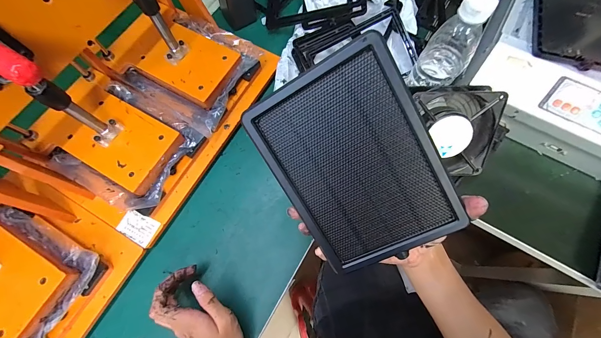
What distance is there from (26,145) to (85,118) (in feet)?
0.405

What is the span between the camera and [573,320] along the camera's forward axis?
24.18 inches

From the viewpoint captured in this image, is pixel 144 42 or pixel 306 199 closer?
pixel 306 199

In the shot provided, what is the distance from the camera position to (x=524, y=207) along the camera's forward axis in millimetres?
401

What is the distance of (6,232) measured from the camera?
1.113 feet

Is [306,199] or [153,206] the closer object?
[306,199]

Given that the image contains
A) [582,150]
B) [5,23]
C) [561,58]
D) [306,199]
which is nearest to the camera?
[306,199]

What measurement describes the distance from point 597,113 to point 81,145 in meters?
0.684

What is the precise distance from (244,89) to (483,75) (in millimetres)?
357

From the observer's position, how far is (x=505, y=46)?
0.344m

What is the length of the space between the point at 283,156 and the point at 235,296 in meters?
0.266

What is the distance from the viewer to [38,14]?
10.55 inches

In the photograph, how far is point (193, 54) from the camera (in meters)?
0.419

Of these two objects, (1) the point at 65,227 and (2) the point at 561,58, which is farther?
(1) the point at 65,227

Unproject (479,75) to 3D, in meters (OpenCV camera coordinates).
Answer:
(0.247, -0.129, 0.363)

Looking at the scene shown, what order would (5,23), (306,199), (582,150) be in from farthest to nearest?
(582,150)
(5,23)
(306,199)

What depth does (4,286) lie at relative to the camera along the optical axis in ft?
1.081

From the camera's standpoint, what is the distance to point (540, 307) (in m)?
0.575

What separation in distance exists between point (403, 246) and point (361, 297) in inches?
12.37

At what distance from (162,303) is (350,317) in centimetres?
28.8

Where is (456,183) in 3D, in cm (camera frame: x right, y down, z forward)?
(23.6, 2.2, 39.6)

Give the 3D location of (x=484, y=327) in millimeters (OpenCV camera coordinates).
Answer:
(205, 176, 292)

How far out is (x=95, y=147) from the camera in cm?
36.9
